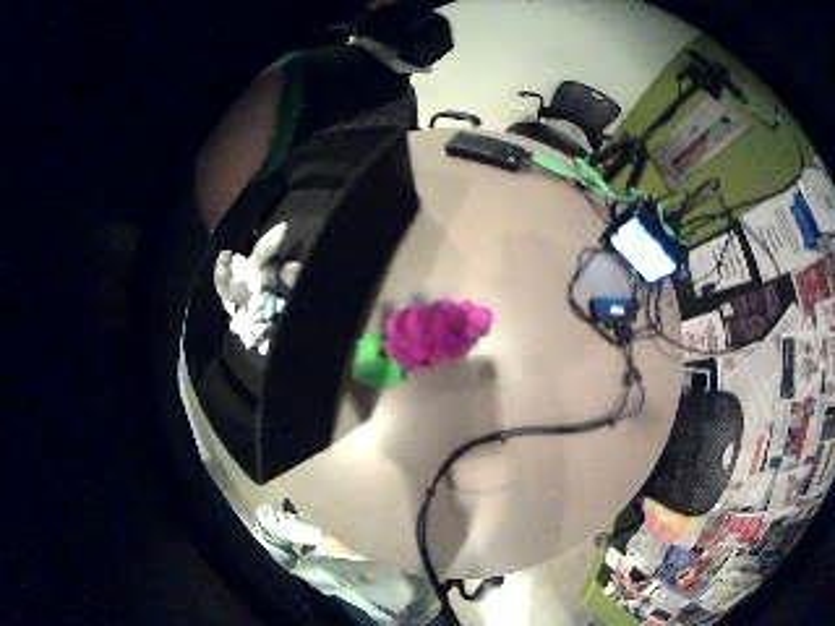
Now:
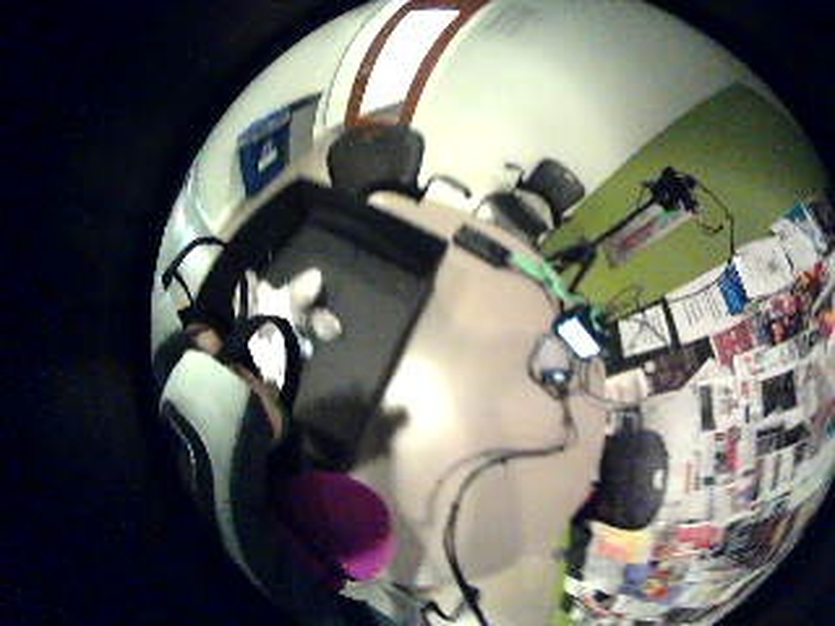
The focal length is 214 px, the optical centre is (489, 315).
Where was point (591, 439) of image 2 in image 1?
[659, 405]
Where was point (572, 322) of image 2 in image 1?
[632, 226]
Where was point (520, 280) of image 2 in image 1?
[549, 186]
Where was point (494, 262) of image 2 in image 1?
[507, 166]
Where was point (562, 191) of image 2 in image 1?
[592, 111]
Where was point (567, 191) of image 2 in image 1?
[598, 110]
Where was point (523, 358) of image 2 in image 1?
[561, 288]
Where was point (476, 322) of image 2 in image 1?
[487, 240]
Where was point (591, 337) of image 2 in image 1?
[660, 248]
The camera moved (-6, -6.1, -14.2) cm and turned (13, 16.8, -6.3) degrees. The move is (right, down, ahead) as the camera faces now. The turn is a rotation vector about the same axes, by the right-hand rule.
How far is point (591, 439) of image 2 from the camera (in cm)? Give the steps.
Match in image 1: (659, 405)
Lens distortion: too large to triangulate
Estimated depth ≈ 47.0 cm
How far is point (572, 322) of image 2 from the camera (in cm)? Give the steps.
Match in image 1: (632, 226)
Lens distortion: too large to triangulate
Estimated depth ≈ 47.8 cm
